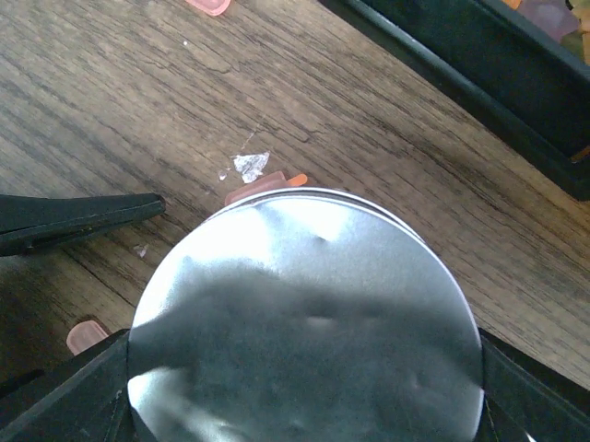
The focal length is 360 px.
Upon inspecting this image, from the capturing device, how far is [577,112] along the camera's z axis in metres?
0.102

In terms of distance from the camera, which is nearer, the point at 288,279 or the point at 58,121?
the point at 288,279

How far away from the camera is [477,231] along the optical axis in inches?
5.68

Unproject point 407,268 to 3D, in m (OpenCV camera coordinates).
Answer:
(0.024, 0.010, 0.076)

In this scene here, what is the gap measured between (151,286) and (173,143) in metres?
0.089

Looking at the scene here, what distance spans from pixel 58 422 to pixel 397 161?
13.3 centimetres

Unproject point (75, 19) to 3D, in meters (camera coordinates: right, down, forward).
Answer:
(-0.096, -0.089, 0.157)

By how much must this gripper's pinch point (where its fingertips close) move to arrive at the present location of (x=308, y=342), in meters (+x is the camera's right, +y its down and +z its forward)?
(0.002, -0.008, -0.016)

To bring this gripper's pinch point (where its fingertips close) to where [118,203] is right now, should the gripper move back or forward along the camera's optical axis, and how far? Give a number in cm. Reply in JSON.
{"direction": "forward", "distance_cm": 3.2}

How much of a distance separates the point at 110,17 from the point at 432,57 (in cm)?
13.7

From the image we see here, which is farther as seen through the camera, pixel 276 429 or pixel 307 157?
pixel 307 157

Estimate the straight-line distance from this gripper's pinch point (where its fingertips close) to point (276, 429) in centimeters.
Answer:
2.0

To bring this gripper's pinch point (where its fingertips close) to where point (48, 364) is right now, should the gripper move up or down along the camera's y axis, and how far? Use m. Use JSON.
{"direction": "down", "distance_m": 0.029}

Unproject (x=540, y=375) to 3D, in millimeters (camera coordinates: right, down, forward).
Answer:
(47, 29, 67)

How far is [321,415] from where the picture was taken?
0.080 metres

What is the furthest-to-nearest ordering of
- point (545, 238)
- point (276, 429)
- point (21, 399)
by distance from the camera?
point (545, 238), point (276, 429), point (21, 399)

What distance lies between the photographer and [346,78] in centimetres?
14.8

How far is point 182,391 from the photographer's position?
8.2 centimetres

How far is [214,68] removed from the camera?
0.500 ft

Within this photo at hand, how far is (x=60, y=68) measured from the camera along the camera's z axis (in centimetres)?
15.8

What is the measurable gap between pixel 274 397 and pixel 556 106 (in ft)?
0.368

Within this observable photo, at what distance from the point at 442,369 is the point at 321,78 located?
4.64 inches

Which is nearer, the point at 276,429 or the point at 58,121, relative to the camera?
the point at 276,429

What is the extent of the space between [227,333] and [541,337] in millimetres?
132

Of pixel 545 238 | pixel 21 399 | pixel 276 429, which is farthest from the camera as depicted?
pixel 545 238

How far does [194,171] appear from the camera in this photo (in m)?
0.153

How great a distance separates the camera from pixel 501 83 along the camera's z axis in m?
0.108
